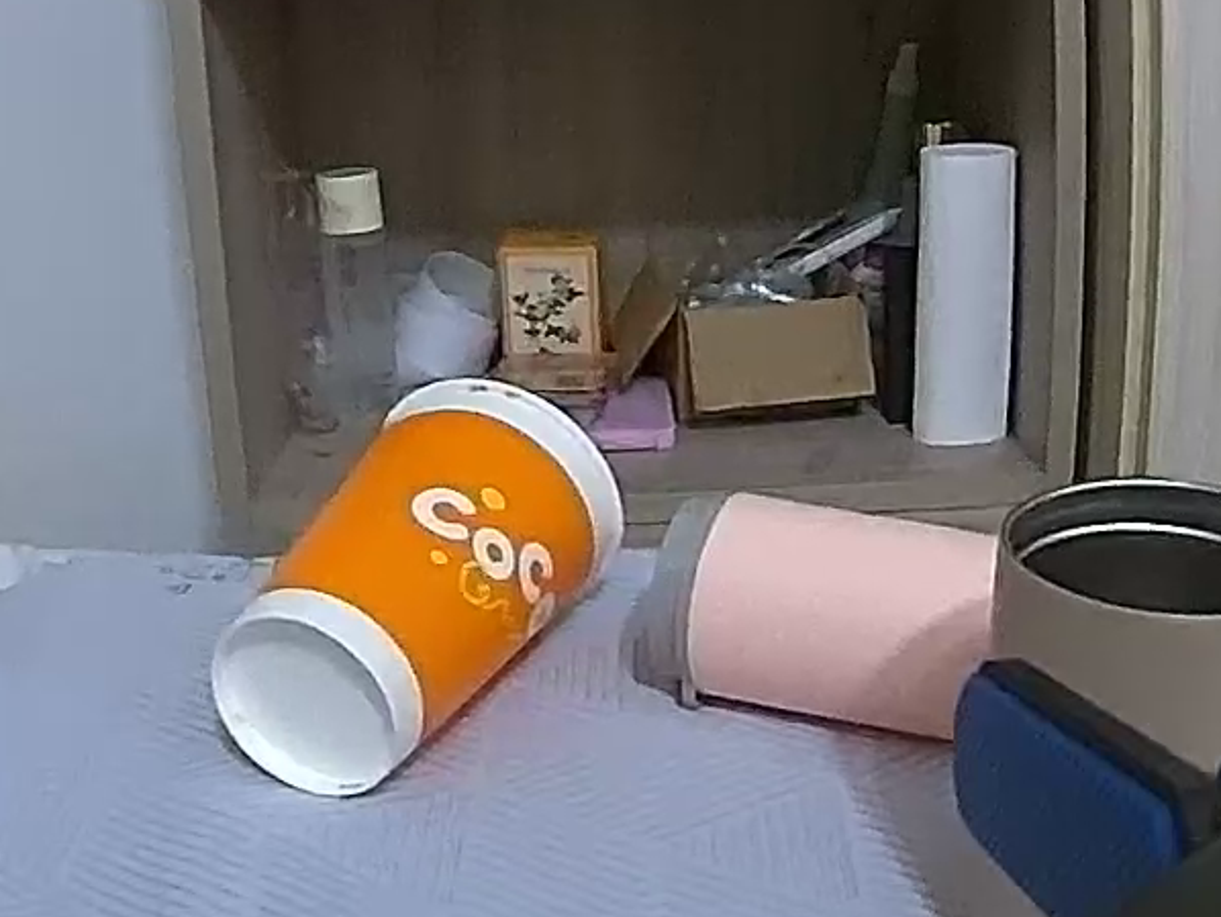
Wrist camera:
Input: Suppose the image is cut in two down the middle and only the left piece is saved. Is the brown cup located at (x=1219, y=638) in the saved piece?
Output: no
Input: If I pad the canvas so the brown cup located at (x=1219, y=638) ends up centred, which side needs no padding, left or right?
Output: left
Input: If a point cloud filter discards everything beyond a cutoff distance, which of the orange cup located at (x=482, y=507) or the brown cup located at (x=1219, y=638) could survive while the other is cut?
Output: the brown cup
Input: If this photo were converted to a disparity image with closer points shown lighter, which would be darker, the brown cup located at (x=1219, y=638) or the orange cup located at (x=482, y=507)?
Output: the orange cup
